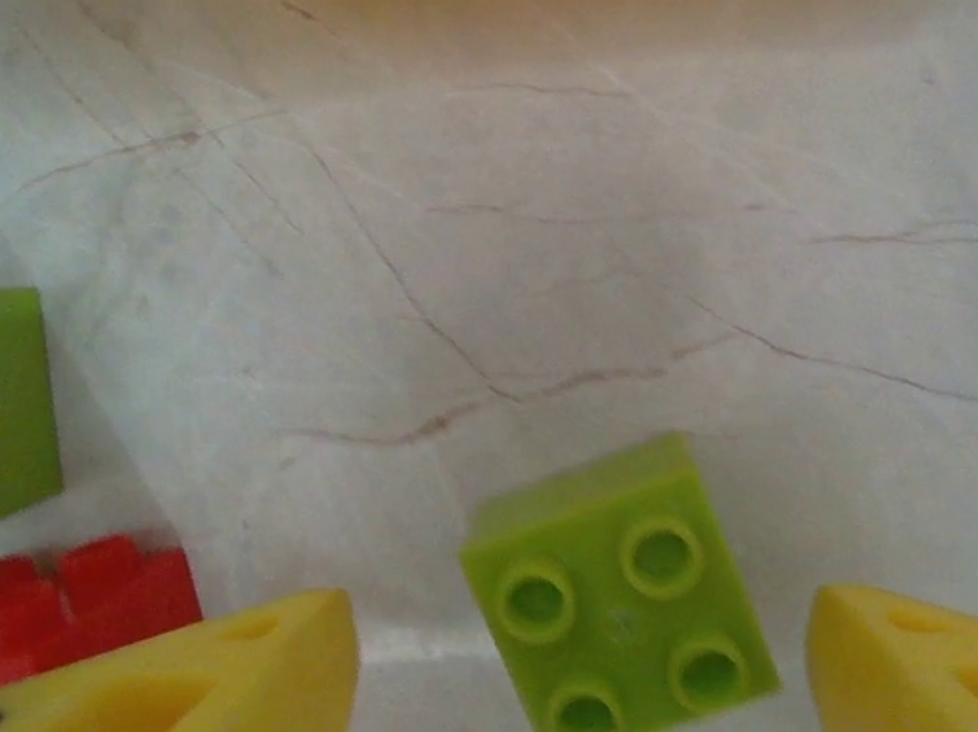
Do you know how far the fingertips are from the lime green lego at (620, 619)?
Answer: 0.007m.
